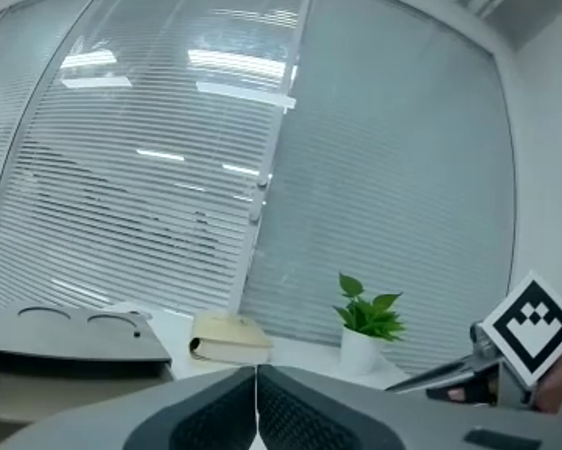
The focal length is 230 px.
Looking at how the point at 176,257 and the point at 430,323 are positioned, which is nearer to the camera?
the point at 176,257

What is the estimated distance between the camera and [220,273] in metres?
0.654

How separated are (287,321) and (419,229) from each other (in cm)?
54.1

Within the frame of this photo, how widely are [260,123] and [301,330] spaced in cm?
66.0

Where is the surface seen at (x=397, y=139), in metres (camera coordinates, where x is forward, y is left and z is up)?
(0.801, -0.417, 0.312)

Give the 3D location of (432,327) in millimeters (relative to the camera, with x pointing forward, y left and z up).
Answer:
(716, -544, -345)

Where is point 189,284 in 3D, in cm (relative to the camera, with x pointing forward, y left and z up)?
(63.7, 26.9, -17.0)

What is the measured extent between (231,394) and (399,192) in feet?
2.714

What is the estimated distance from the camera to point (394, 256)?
0.730m

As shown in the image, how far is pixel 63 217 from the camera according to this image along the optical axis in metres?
0.616

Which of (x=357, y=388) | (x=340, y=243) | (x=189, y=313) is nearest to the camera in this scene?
(x=357, y=388)

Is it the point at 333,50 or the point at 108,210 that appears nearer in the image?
the point at 108,210

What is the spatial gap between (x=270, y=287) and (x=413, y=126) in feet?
2.574

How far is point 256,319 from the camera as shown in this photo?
2.125 feet

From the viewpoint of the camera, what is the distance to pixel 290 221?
705 mm

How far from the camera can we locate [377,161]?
77.4 cm

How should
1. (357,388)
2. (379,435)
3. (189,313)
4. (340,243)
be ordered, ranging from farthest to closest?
1. (340,243)
2. (189,313)
3. (357,388)
4. (379,435)

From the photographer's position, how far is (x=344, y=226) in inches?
28.45

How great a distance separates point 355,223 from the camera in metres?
0.729

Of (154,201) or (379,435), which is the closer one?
(379,435)

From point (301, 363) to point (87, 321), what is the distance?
1.453 ft

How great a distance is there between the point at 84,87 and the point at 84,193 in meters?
0.462

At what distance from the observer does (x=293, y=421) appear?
0.070 meters
